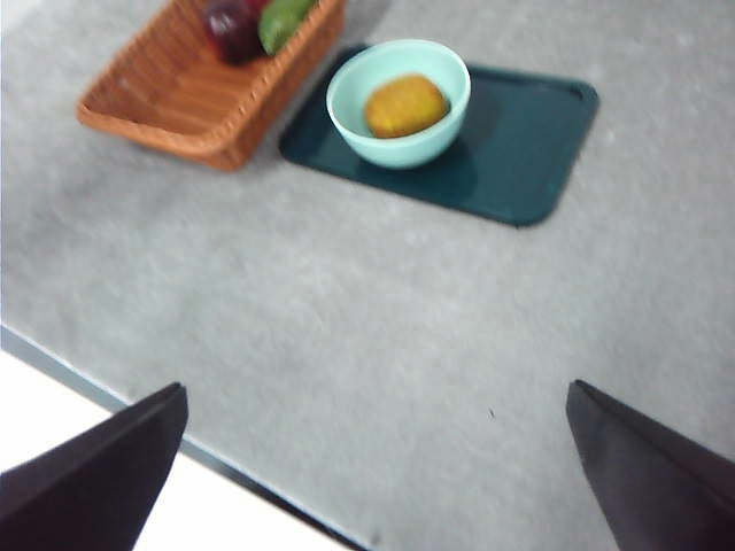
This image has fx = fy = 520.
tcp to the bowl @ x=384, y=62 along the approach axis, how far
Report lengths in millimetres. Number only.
405
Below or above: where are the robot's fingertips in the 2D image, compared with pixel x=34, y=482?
above
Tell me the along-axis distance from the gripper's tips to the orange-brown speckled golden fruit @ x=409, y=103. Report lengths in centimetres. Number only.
36.2
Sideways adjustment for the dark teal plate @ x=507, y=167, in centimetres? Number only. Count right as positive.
11.1
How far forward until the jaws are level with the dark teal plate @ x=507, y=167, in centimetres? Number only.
34.1
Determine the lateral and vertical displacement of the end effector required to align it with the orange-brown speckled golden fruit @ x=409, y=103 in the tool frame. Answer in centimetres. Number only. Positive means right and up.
(2.8, 4.8)
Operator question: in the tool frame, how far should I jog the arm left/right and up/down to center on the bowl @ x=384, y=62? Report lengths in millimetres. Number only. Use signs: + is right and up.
(7, 81)
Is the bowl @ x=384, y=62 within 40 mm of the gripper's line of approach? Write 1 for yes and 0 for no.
0
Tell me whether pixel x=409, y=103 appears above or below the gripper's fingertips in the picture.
above
